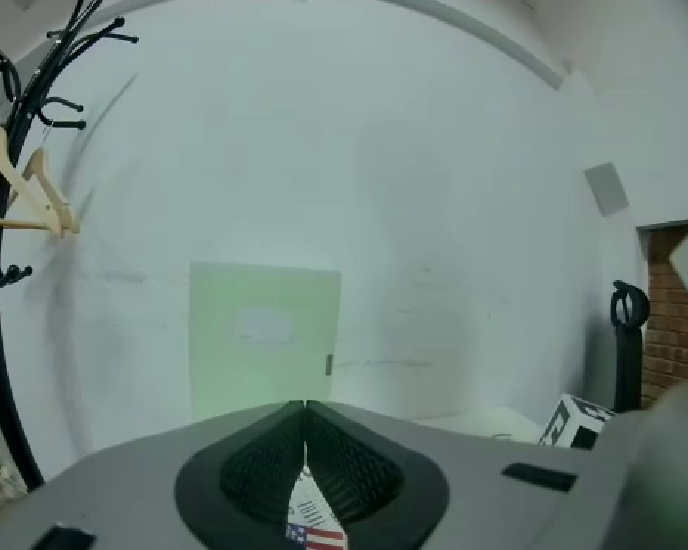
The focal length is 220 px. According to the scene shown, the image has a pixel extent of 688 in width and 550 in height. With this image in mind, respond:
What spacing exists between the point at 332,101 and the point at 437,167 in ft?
0.978

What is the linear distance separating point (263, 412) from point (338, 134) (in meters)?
0.539

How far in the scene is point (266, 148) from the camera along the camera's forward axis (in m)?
0.425

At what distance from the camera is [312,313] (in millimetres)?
351

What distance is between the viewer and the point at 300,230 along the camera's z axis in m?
0.434

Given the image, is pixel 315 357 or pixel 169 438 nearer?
pixel 169 438

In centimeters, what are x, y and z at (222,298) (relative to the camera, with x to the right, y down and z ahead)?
(-18.1, 3.5, 30.0)

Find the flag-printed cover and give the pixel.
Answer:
(319, 547)

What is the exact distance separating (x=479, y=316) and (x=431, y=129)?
0.490 meters

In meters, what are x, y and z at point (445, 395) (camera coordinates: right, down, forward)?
(0.256, 0.289, 0.494)

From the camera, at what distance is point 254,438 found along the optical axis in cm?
6.3

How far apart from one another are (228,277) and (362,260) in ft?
0.871

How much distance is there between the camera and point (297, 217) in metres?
0.434

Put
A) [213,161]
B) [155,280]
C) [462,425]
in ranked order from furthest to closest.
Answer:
[462,425]
[213,161]
[155,280]

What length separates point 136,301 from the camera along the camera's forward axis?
1.116ft

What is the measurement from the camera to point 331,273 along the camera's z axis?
36.5 centimetres

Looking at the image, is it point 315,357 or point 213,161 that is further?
point 213,161

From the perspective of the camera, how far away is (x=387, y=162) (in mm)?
491
